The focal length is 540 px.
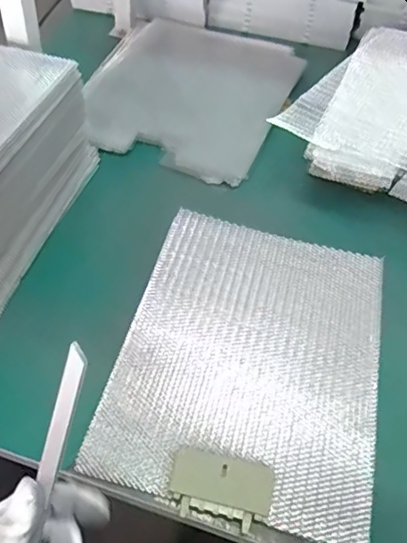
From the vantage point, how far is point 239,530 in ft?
1.44

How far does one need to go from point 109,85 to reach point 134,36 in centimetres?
15.8

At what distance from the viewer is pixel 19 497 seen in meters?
0.33

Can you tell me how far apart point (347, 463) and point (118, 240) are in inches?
15.05

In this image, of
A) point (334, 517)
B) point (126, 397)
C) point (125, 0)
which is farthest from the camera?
point (125, 0)

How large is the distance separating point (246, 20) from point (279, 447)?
0.76 m

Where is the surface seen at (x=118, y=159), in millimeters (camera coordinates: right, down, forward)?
(-114, -150, 716)

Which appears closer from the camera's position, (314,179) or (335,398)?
(335,398)

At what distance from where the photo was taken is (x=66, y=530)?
0.36 metres

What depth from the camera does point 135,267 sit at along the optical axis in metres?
0.69

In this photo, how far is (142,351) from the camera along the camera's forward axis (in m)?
0.52

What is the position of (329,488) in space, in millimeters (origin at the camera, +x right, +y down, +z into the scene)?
(108, 186, 460)

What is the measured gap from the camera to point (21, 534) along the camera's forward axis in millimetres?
320

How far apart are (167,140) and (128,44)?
0.885 feet

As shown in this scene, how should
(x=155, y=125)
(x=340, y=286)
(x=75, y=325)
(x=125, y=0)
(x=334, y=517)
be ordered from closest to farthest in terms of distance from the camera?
(x=334, y=517) → (x=340, y=286) → (x=75, y=325) → (x=155, y=125) → (x=125, y=0)

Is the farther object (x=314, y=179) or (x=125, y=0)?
(x=125, y=0)

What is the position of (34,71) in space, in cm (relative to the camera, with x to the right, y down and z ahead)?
(-18.4, -21.7, 58.2)

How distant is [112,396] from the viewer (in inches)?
19.24

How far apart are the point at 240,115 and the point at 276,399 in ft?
1.44

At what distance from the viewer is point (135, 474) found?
454 mm

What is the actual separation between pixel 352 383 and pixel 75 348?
11.87 inches

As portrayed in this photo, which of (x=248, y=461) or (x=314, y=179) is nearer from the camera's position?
(x=248, y=461)

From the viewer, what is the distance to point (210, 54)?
0.87m
